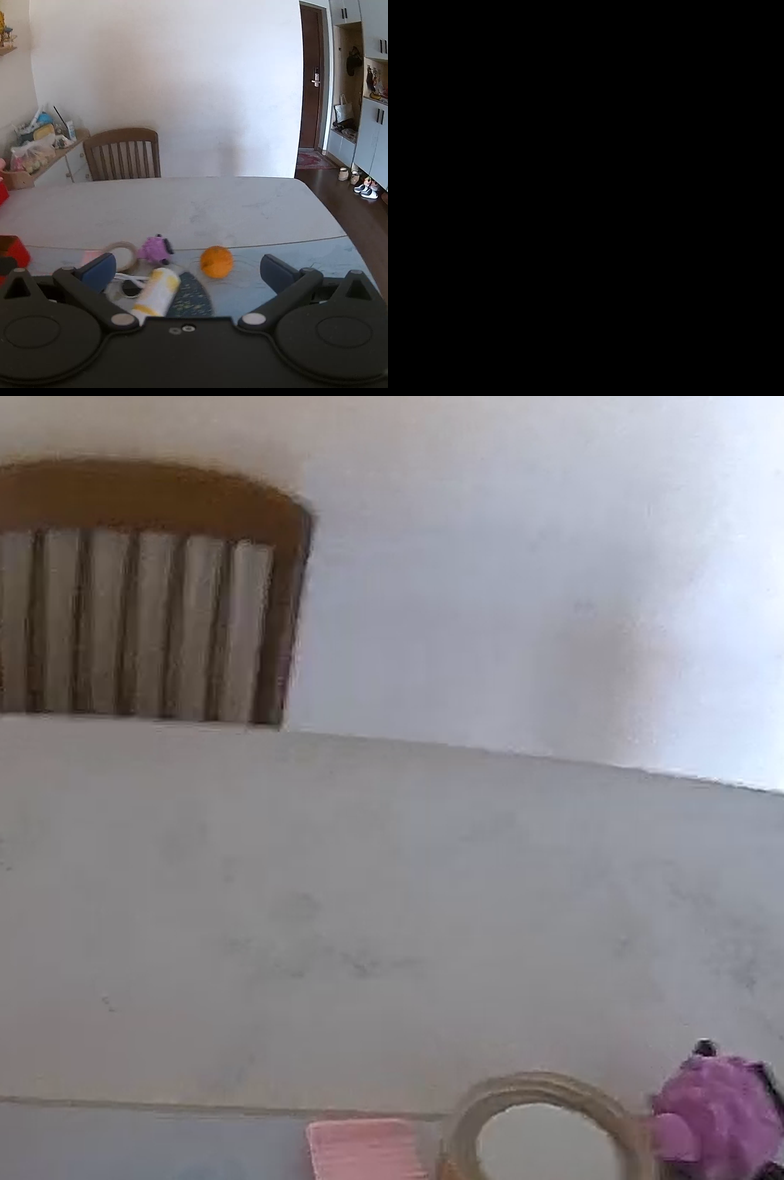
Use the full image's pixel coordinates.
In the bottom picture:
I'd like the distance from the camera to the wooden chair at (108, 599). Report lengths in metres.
1.169 m.

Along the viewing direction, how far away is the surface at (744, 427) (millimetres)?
1191 mm.

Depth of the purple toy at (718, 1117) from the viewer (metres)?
0.349 m.

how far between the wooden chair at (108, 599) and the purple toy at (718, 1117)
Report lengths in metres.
0.987 m.

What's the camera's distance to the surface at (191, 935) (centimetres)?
46.1 cm.

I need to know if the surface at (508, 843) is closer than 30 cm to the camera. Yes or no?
No.

